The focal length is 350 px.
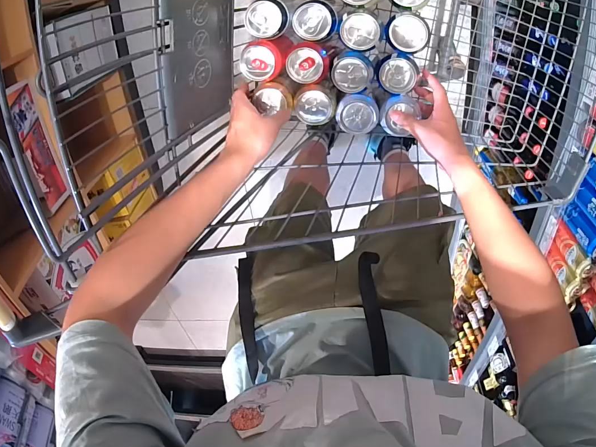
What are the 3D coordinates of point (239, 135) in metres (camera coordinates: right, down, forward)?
(-0.072, -0.107, 0.410)

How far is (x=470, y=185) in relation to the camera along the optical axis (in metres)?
0.385

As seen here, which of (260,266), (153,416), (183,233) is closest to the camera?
(153,416)

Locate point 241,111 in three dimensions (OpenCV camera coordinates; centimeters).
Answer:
(-7.5, -14.6, 43.2)

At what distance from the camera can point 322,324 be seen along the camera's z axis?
0.521m

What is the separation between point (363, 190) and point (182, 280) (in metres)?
1.211

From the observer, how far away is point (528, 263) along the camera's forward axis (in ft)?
1.030

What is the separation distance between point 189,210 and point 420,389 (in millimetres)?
280

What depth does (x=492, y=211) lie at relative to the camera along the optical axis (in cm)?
35.9

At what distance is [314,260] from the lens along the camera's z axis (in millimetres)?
616

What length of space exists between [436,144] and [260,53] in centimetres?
27.4

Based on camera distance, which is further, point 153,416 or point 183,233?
point 183,233

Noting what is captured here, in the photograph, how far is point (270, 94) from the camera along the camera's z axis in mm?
531

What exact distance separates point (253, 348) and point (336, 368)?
13.3cm

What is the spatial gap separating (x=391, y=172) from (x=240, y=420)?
2.759ft

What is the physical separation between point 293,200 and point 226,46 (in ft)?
1.275

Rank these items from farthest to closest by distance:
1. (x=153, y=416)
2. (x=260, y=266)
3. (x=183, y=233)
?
(x=260, y=266)
(x=183, y=233)
(x=153, y=416)

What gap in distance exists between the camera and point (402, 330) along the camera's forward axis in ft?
1.634

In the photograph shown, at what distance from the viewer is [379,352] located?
0.462 m

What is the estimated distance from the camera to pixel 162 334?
1990 millimetres

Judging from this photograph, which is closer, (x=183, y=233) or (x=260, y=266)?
(x=183, y=233)

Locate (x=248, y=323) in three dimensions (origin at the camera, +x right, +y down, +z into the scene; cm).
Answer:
(-8.2, 15.9, 53.6)
